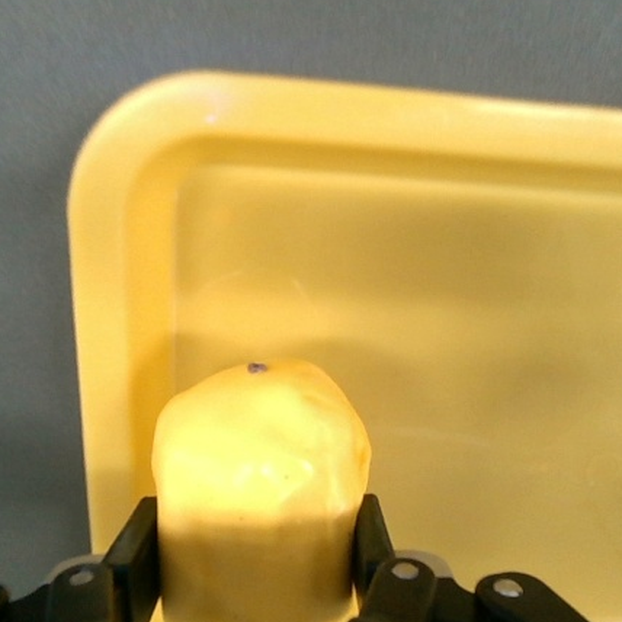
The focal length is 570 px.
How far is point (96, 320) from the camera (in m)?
0.158
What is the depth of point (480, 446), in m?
0.215
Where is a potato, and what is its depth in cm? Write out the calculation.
Location: (259, 490)
Edges: (157, 519), (355, 519)
Size in pixels = 355 − 157 = 198 px
Actual size ≈ 4.9 cm
Distance = focal length × actual size ÷ size in pixels = 570 × 4.9 ÷ 198 = 14.1 cm
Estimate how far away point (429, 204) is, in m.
0.179
